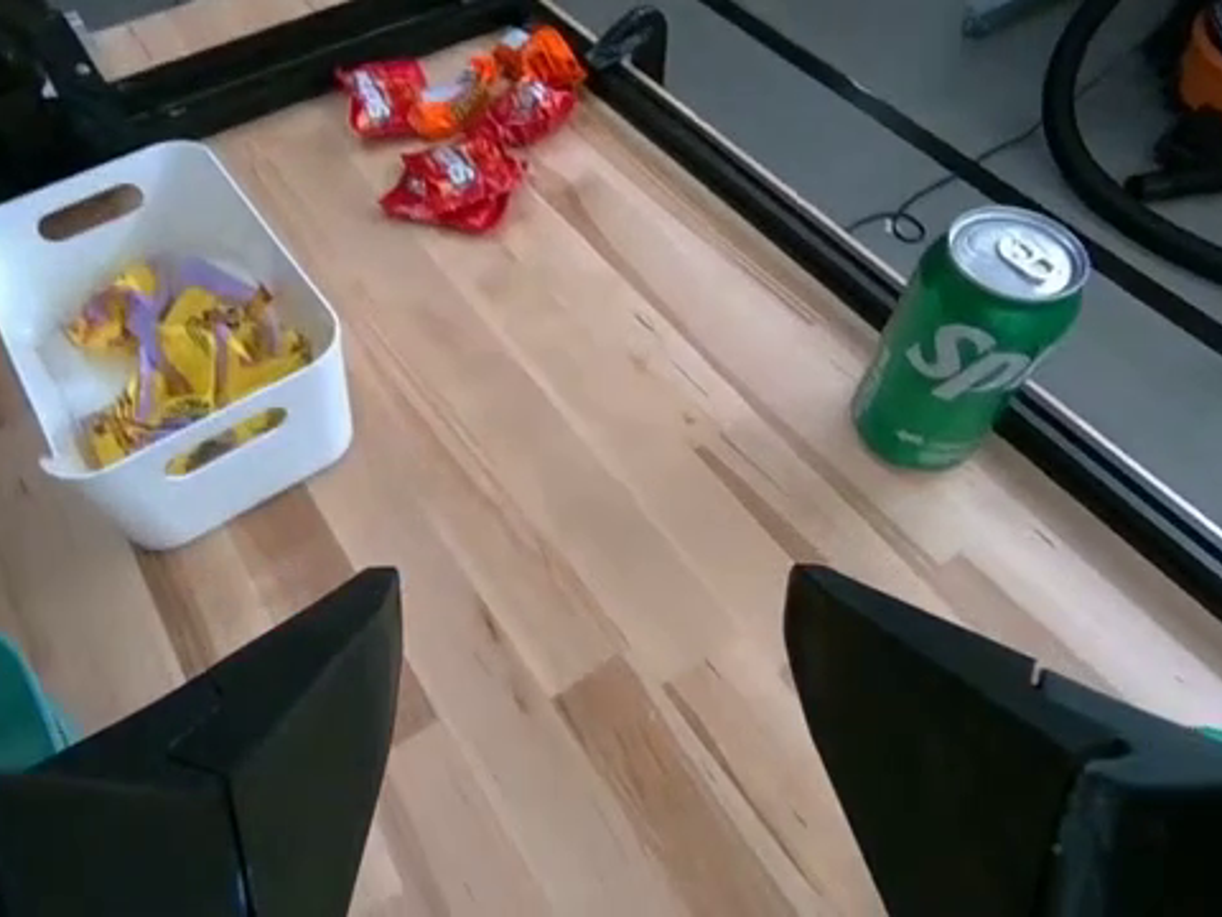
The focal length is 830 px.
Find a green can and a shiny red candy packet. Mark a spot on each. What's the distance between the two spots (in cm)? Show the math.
Green can: pixel (983, 317), depth ≈ 33.0 cm
Shiny red candy packet: pixel (451, 192), depth ≈ 51.8 cm
Offset in the image plane ≈ 25.6 cm
Depth offset = 51.8 - 33.0 = 18.8 cm
Total distance = √(offset in the image plane² + depth offset²) = √(25.6² + 18.8²) = 31.8 cm
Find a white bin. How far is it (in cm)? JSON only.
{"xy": [34, 276], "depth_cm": 45.0}
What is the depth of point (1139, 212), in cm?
172.7
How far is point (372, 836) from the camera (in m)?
0.330
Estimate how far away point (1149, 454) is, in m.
1.448
